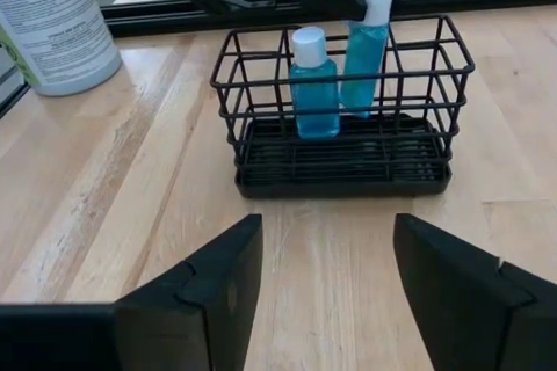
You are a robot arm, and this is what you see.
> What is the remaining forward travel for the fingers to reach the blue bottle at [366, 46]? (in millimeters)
About 144 mm.
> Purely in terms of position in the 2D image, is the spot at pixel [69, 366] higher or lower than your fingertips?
The spot at pixel [69, 366] is lower in the 2D image.
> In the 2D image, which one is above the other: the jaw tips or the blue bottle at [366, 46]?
The blue bottle at [366, 46] appears above the jaw tips in the 2D image.
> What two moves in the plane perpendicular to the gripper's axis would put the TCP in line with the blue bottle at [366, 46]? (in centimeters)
It's 3.5 cm right and 4.3 cm up in the gripper's frame.
